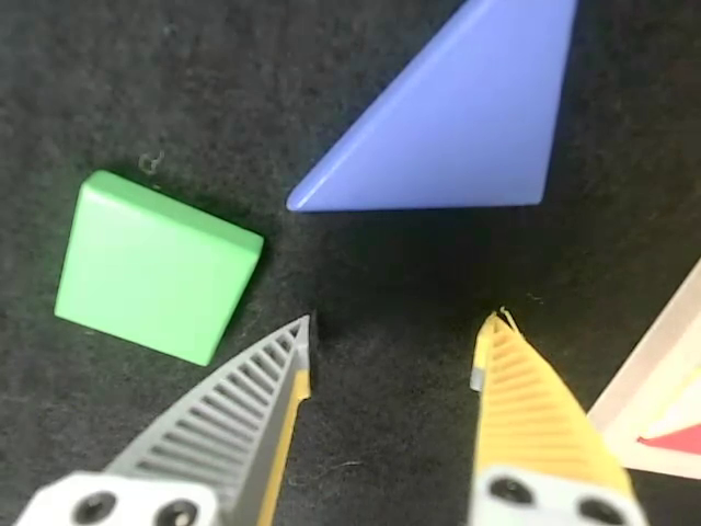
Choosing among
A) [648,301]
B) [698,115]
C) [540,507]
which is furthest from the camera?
[648,301]

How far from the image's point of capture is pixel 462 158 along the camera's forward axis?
90mm

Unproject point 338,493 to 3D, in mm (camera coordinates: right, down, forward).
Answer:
(0, 74, 157)

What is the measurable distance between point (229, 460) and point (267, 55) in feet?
0.22

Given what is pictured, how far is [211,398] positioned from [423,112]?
0.212ft

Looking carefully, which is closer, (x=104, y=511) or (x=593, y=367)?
(x=104, y=511)

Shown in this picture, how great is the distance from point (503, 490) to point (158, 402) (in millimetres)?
97

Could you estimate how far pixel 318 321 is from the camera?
12.0 centimetres

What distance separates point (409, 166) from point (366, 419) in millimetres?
78

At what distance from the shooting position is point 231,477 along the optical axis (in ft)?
0.26

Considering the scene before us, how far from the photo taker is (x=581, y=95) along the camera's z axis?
90mm

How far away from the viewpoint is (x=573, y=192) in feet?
0.33

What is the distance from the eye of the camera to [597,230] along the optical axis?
0.10 m

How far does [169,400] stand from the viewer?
0.14 m

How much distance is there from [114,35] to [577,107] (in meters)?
0.08

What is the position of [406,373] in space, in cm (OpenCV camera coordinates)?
(1.8, 3.0, 12.8)

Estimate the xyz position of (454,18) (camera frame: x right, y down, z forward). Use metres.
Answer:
(0.019, -0.039, 0.081)

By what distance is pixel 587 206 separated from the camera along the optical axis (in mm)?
102

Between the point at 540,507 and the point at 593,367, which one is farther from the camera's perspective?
the point at 593,367

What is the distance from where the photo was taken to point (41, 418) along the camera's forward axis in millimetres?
141

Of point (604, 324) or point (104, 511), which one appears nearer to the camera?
point (104, 511)

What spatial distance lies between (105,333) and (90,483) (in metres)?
0.06

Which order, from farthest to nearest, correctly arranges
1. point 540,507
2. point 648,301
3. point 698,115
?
point 648,301 > point 698,115 > point 540,507
